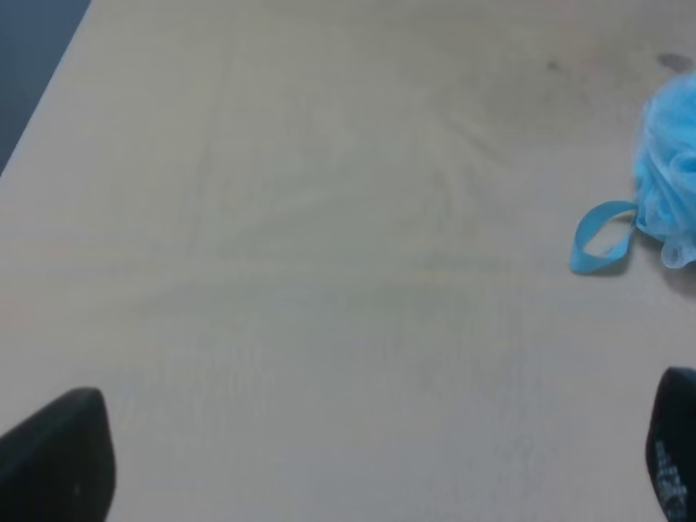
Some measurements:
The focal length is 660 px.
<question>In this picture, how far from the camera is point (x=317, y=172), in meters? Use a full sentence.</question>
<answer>Point (x=317, y=172) appears at a camera distance of 0.450 meters.</answer>
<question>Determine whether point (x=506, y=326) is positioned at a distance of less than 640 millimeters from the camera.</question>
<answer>Yes</answer>
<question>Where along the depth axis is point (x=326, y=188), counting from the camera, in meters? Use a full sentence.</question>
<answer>Measured from the camera, point (x=326, y=188) is 0.442 meters away.</answer>
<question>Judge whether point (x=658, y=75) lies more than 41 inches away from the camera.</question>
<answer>No</answer>
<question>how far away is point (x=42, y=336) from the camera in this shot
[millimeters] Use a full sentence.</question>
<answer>The range from the camera to point (x=42, y=336) is 383 millimeters.</answer>
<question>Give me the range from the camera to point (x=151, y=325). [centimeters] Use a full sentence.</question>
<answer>The estimated depth of point (x=151, y=325) from the camera is 38.8 centimeters.</answer>
